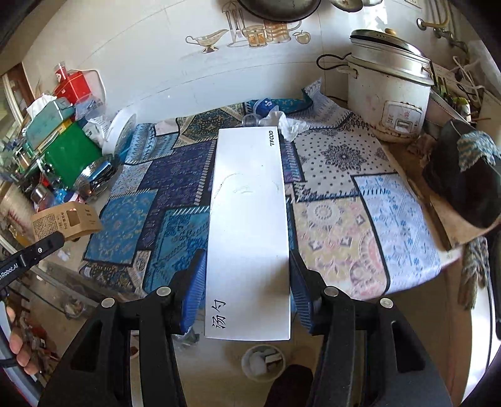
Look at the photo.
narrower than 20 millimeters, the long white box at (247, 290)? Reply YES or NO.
NO
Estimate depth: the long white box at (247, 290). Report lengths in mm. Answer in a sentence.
The long white box at (247, 290) is at a depth of 105 millimeters.
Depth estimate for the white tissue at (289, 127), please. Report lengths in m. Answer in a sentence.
The camera is separated from the white tissue at (289, 127) by 0.452 meters.
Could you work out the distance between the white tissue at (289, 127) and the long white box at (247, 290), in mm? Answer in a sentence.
The Euclidean distance from the white tissue at (289, 127) to the long white box at (247, 290) measures 442 millimeters.
